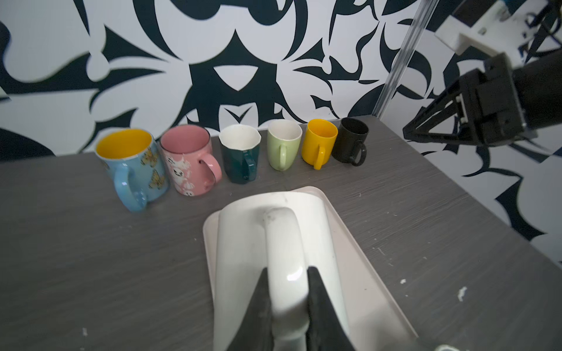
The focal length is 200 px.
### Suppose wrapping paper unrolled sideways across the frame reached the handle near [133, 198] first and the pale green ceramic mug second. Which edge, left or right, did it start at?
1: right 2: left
2

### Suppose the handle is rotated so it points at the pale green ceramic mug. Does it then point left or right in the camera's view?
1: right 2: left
1

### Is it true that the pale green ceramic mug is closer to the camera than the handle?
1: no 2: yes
1

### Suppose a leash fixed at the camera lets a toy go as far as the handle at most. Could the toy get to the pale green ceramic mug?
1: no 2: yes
1

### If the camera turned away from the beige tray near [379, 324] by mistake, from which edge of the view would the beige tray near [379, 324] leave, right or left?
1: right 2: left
1

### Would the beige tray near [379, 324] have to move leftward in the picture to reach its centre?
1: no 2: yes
2

